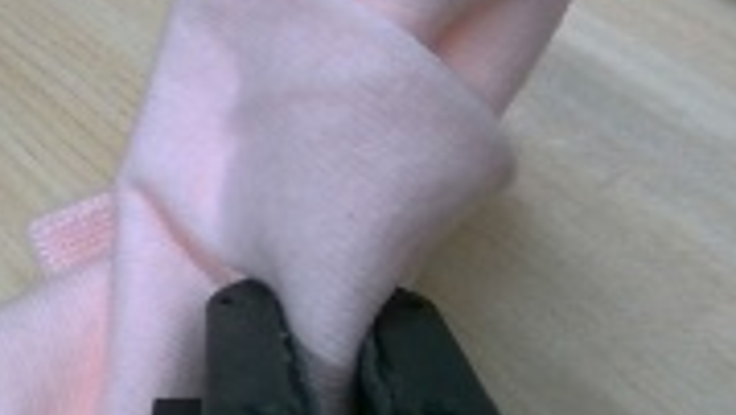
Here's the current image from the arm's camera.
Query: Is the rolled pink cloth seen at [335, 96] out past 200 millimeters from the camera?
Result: No
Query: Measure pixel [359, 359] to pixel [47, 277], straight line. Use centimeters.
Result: 6.1 centimeters
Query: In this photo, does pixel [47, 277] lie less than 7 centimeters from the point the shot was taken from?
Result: No
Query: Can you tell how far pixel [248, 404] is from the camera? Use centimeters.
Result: 7.3 centimeters
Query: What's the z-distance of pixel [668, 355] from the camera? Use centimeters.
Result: 12.0 centimeters
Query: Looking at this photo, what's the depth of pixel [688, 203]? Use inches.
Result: 5.0 inches
